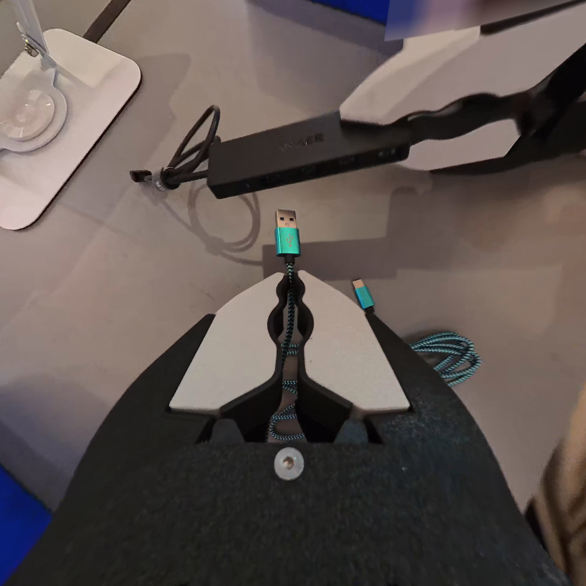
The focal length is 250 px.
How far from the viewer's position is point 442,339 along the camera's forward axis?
18.5 centimetres

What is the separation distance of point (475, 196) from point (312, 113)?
16.9cm

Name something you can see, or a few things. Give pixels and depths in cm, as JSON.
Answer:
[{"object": "desk", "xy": [104, 304], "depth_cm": 22.9}, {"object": "black USB hub", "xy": [304, 155], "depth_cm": 12.6}]

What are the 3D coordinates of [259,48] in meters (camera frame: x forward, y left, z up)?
(0.263, 0.035, 0.261)

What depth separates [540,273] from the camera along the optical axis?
0.194m

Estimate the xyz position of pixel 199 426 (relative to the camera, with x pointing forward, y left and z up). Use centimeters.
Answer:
(5.9, 2.2, -3.2)

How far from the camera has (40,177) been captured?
10.19 inches

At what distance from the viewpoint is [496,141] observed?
13.0 centimetres

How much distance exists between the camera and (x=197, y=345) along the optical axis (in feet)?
0.264

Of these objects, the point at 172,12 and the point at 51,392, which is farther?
the point at 172,12

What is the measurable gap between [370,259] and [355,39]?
23.4 cm

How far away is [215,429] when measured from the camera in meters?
0.058

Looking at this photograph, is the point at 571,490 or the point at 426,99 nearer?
the point at 426,99

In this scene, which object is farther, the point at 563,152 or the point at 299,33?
the point at 299,33

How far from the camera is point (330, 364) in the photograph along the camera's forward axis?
75 mm

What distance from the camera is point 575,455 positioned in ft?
0.830

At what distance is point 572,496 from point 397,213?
1.115 ft
